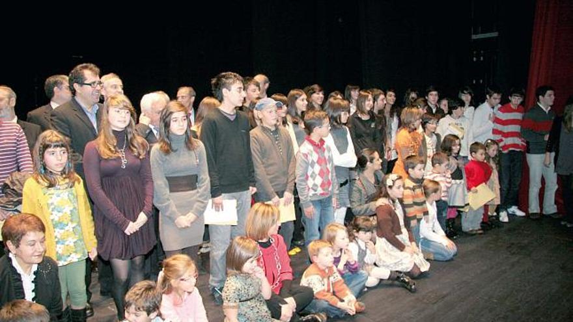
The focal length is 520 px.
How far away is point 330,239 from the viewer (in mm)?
3746

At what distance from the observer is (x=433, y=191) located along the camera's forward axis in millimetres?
4832

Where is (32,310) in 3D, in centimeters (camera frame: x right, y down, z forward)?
(-106, 63, 219)

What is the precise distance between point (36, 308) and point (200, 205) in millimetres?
1341

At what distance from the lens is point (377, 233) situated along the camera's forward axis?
4.30 metres

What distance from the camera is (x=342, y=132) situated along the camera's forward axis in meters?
4.66

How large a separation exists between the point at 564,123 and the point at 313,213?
3.21 meters

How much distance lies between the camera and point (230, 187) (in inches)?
146

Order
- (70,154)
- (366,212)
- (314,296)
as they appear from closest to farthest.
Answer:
(70,154), (314,296), (366,212)

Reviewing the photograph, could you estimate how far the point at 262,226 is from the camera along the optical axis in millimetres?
3199

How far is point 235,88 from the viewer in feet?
12.0

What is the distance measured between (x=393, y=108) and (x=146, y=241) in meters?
4.28

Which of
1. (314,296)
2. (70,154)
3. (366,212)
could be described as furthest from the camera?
(366,212)

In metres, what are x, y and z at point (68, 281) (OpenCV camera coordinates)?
(-1.27, 0.71, 3.04)

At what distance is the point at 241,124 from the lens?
3.76 meters

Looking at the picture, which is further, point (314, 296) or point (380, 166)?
point (380, 166)

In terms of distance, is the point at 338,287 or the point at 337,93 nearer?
the point at 338,287

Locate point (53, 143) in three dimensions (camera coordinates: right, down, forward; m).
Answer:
(-1.28, -0.10, 2.87)

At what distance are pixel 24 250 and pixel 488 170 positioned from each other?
15.0 feet

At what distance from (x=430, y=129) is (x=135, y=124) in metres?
3.35

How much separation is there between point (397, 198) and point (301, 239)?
1156 millimetres

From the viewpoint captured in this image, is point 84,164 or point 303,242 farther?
point 303,242

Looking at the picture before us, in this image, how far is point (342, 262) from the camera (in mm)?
3789
